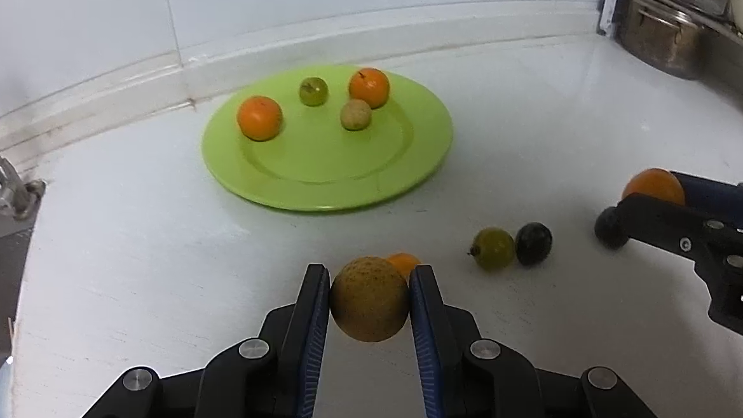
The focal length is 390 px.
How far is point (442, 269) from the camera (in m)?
0.241
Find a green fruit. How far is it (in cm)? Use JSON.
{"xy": [494, 249], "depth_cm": 22.6}
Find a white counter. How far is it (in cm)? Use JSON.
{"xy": [183, 255], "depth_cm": 24.7}
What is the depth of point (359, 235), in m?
0.263
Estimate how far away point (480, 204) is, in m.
0.286
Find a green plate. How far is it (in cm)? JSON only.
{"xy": [348, 185], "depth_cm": 28.6}
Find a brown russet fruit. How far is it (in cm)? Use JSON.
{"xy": [370, 299], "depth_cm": 11.1}
